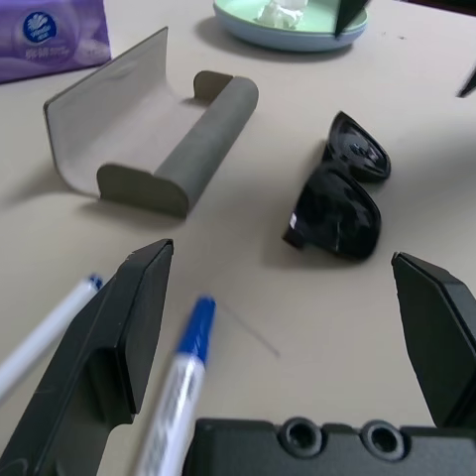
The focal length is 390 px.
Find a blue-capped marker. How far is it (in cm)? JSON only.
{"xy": [16, 366], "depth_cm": 16.4}
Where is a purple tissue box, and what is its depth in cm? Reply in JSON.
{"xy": [9, 40], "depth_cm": 32.2}
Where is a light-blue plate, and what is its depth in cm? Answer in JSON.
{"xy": [311, 35], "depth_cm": 42.8}
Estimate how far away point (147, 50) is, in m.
0.298
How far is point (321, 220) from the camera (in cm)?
22.6
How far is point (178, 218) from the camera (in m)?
0.243
